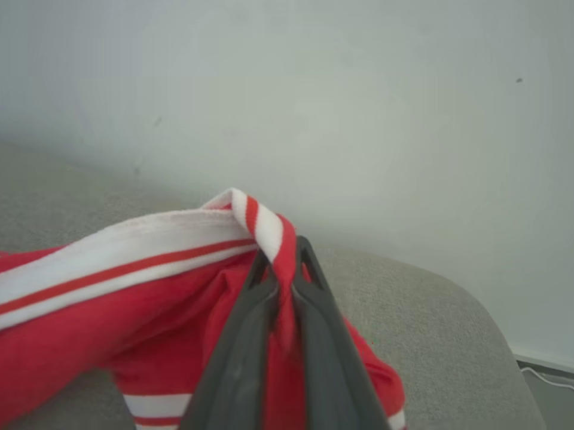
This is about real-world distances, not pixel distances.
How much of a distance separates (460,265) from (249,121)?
0.375m

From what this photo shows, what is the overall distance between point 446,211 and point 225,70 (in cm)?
32.4

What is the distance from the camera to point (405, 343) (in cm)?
24.6

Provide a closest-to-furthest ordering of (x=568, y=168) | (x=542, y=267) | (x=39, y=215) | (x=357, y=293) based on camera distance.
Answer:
(x=39, y=215)
(x=357, y=293)
(x=568, y=168)
(x=542, y=267)

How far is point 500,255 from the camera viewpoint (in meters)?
0.421

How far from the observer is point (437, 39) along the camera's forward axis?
281mm

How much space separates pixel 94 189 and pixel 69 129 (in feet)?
0.622

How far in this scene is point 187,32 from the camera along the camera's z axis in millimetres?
304

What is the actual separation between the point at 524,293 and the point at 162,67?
626 millimetres

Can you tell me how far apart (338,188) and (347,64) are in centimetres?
14.3

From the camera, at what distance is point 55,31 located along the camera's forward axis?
312 mm

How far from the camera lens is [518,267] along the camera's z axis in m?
0.432

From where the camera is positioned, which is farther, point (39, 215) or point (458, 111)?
point (458, 111)

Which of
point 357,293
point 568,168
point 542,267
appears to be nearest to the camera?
point 357,293

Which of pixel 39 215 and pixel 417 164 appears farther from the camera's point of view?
pixel 417 164

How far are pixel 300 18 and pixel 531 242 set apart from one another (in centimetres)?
42.1

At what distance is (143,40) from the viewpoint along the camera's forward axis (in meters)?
0.311

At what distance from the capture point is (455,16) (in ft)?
0.883

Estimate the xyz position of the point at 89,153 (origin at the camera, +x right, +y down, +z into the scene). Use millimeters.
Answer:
(-255, -79, 391)

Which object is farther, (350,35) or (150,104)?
(150,104)

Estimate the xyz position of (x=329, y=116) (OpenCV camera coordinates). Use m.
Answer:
(0.049, -0.111, 0.336)

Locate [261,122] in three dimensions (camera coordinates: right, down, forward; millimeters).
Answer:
(-28, -107, 348)

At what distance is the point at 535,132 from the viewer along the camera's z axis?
0.317 metres
